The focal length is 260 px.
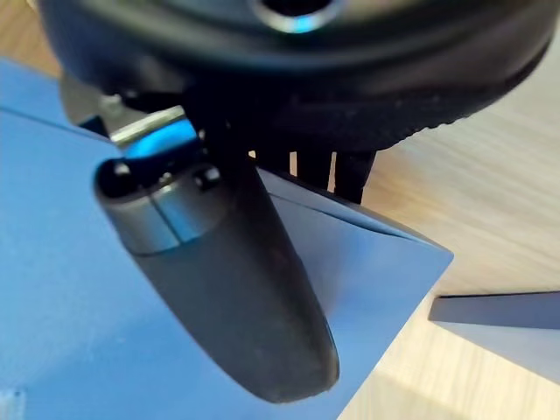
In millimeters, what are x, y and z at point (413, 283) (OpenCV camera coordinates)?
(59, 34, 124)

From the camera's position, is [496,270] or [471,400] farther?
[471,400]

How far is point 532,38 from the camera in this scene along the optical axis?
0.048 m

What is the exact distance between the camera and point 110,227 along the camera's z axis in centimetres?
8.4

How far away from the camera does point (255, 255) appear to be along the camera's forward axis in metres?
0.066

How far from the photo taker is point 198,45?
46 millimetres

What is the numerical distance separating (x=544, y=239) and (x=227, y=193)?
0.899 feet

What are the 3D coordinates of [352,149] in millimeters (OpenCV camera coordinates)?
(19, -18, 78)

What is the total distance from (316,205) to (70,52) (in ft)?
0.245

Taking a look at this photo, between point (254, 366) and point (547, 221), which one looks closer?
point (254, 366)

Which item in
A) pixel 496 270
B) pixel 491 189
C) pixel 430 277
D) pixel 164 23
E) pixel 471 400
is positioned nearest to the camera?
pixel 164 23

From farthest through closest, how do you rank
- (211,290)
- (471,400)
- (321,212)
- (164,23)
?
(471,400) → (321,212) → (211,290) → (164,23)

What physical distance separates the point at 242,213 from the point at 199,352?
69 millimetres

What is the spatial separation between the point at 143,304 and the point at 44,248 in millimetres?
35

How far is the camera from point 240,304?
0.070m

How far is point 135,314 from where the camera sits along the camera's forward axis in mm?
93

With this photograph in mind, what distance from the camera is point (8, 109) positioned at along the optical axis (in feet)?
0.214

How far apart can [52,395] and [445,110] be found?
0.520 feet

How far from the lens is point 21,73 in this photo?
0.063 m

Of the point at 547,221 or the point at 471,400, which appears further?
the point at 471,400

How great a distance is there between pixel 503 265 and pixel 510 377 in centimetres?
19.4

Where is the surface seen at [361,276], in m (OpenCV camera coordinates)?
(0.032, 0.028, 0.113)

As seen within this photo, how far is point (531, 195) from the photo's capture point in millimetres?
184
